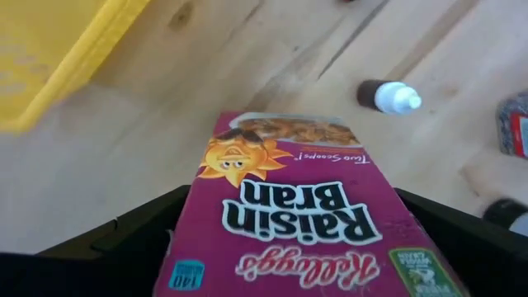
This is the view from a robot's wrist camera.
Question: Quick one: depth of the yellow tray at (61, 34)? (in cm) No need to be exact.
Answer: 14 cm.

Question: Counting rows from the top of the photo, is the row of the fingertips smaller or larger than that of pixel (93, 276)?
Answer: Smaller.

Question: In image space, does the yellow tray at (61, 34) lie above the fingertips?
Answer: Yes.

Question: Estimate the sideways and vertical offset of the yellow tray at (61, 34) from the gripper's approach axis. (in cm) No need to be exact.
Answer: 12 cm left and 7 cm up.

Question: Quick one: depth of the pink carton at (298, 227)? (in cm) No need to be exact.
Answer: 8 cm.

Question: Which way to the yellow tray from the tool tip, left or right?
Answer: Left.

